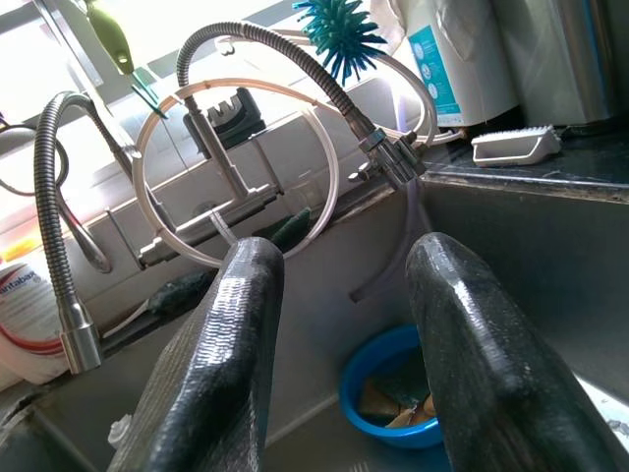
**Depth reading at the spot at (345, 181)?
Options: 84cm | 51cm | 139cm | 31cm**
51cm

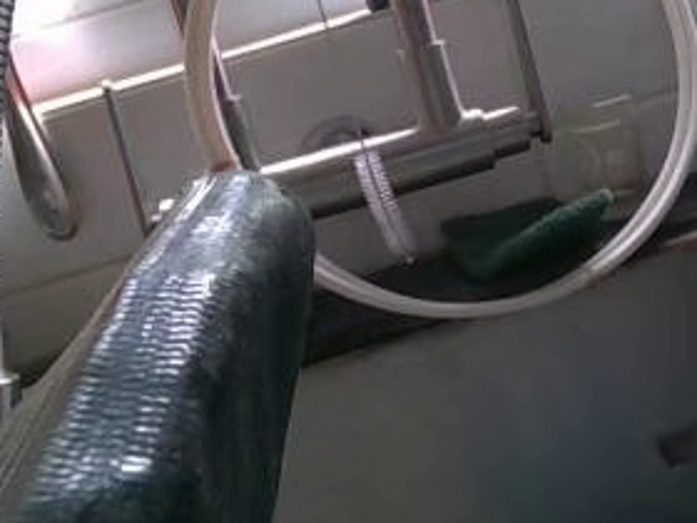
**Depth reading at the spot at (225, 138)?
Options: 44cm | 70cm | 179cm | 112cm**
44cm

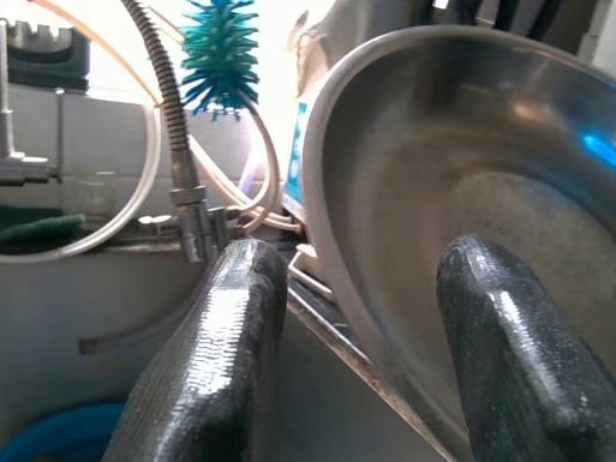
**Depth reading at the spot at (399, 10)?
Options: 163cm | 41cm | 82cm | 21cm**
41cm

